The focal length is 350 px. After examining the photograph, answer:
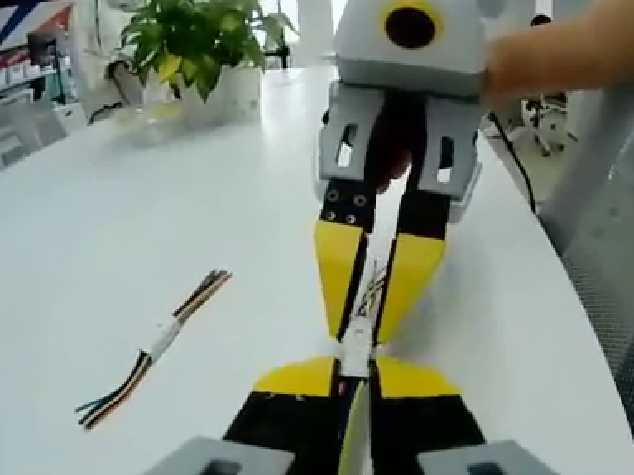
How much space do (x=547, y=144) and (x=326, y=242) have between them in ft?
11.312

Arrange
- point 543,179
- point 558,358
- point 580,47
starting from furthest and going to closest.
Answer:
point 543,179
point 580,47
point 558,358

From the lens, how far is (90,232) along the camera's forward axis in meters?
0.346

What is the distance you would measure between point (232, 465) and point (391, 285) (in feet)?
0.370

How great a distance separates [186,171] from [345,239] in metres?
0.393

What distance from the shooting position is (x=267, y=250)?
0.295 m

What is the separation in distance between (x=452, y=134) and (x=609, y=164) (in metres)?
0.186

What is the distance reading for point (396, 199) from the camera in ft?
1.153

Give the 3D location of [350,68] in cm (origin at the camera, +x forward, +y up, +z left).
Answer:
(15.3, 8.0, -1.5)

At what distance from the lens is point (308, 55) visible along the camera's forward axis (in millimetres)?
4987

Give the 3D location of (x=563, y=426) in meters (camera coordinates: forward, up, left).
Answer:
(0.125, -0.101, -0.119)

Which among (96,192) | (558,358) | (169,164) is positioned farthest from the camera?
(169,164)

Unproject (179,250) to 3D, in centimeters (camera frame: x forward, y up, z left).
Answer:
(30.4, -1.4, 12.6)

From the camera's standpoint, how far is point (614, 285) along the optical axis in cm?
18.9

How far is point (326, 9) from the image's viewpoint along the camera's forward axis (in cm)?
458.0

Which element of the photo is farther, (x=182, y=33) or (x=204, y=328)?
(x=182, y=33)

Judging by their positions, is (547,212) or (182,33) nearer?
(547,212)

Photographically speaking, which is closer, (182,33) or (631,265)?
(631,265)

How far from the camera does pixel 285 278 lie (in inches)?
10.25

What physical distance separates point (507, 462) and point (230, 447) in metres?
0.057

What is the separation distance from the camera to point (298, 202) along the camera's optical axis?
1.199ft

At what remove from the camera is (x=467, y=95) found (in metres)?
0.154

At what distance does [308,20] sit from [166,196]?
17.864 ft
